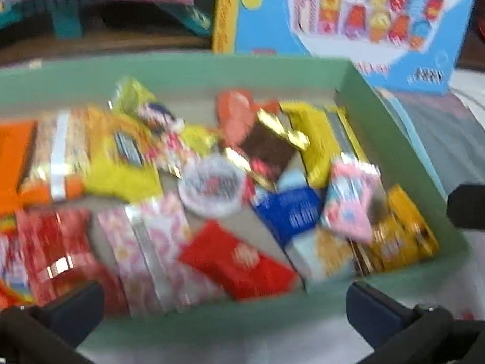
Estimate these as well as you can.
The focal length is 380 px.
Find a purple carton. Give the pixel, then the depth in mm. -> not in this picture
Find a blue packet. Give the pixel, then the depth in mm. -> (x=291, y=214), 277 mm
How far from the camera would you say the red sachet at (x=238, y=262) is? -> 240 mm
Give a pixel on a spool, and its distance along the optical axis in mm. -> spool not visible
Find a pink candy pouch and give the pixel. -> (x=352, y=201)
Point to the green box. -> (x=164, y=69)
